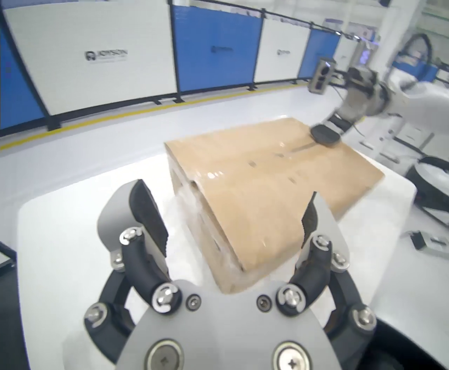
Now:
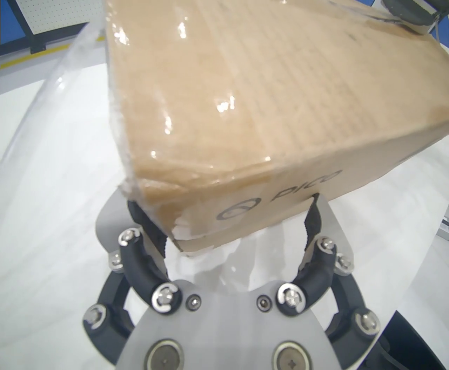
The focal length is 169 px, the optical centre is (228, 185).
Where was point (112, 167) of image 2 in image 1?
hidden
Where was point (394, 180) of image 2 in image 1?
[351, 220]
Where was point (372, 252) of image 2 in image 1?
hidden
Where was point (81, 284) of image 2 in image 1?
hidden
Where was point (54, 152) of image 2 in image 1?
hidden
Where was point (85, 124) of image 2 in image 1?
hidden
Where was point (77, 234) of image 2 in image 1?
hidden
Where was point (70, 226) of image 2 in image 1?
hidden
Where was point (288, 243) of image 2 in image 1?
[281, 273]
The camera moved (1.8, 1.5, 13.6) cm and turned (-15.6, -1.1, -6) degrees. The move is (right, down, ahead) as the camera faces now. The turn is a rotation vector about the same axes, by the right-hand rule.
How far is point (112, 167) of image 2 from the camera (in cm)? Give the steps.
Same point in image 1: hidden, so can't triangulate
Estimated depth: about 21.6 cm
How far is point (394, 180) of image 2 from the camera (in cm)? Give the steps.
Same point in image 1: (351, 220)
Lens distortion: too large to triangulate
Estimated depth: about 27.7 cm
